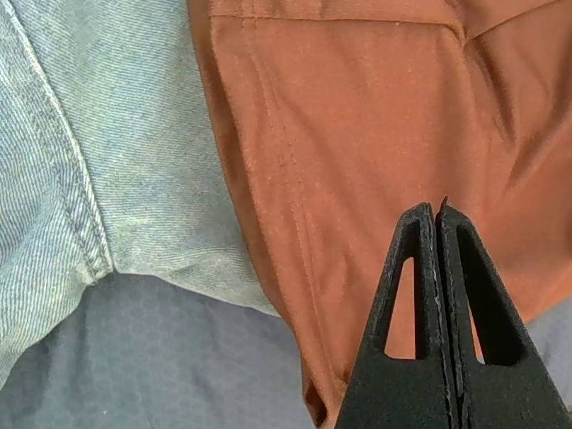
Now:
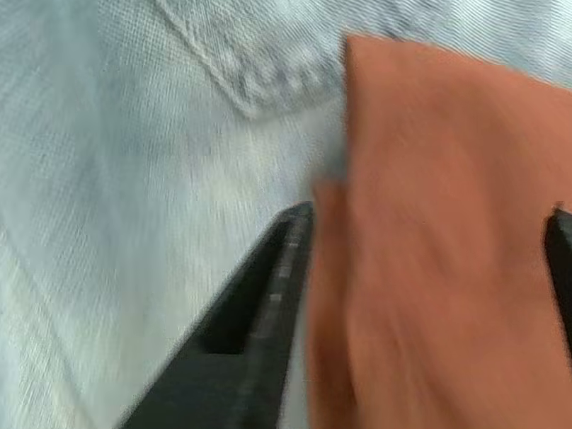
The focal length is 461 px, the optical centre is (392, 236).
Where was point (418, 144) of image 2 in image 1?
out of view
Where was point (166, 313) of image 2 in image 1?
[90, 33]
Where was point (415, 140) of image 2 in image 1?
out of view
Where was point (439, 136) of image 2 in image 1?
out of view
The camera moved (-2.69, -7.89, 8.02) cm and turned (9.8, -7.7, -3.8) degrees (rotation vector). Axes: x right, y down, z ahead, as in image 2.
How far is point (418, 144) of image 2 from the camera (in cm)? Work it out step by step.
In image 1: out of view, so can't triangulate
Depth: about 16.8 cm
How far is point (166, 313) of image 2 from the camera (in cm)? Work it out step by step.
In image 1: (90, 33)
Lens distortion: small
With the camera's turn undone = (90, 33) rotated by (-9.8, 7.7, 3.8) degrees = (195, 117)
Parallax in y = 117 - 313 = -196 px
Pixels from centre = 117 - 236 = -119 px
Depth = (focal length * move down - pixels from centre * move ahead) / parallax = (461 * (-7.89) - (-119) * 8.02) / (-196) = (-3637.29 - (-954.38)) / (-196) = -2682.91 / (-196) = 13.7 cm
